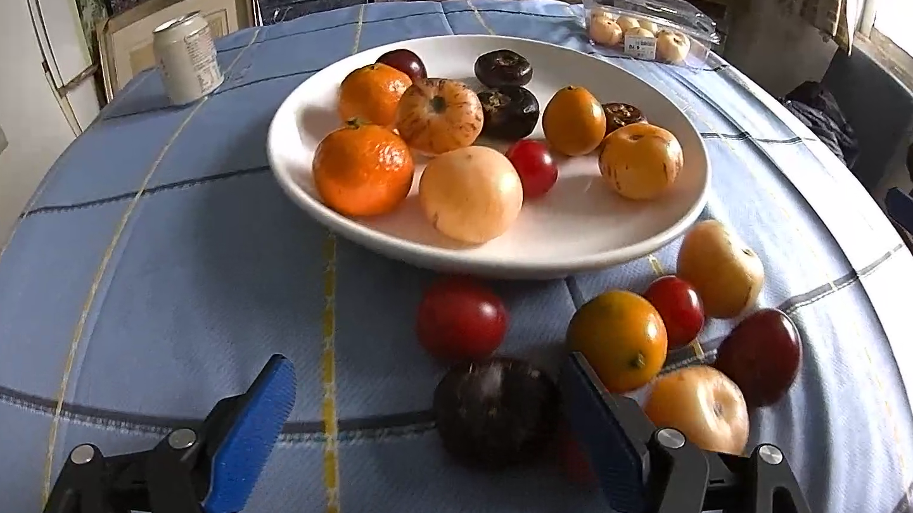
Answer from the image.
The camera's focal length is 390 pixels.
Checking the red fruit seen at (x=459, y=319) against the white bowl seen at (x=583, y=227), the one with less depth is the red fruit.
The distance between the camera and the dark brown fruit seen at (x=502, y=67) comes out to 10 in.
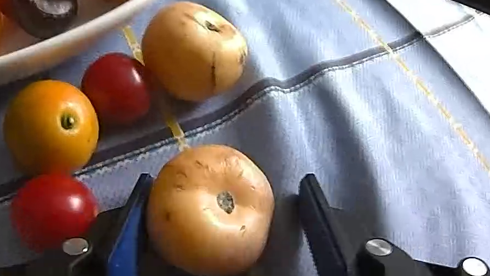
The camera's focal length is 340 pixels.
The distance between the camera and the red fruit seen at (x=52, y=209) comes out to 4 in.
